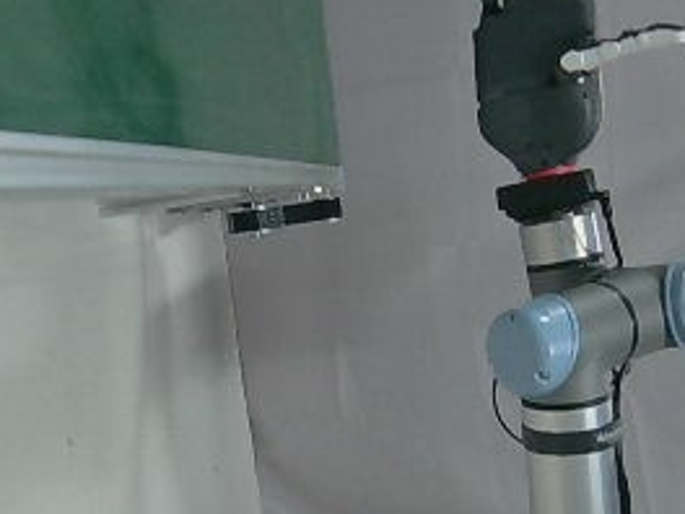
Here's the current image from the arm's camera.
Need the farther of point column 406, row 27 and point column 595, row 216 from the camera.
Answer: point column 406, row 27
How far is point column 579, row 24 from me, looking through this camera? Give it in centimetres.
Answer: roughly 111.6 cm
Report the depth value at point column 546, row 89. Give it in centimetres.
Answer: roughly 111.4 cm
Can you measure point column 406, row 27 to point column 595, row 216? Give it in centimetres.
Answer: roughly 47.7 cm
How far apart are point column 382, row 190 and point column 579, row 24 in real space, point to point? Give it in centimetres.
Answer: roughly 44.2 cm
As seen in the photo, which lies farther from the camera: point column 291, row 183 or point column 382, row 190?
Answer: point column 382, row 190
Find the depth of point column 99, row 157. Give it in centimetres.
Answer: roughly 49.7 cm
